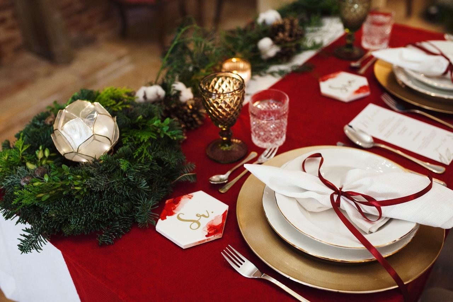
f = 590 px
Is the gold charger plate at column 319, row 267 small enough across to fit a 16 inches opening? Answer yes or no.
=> yes
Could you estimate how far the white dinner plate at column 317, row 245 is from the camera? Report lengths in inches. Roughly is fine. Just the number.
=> 32
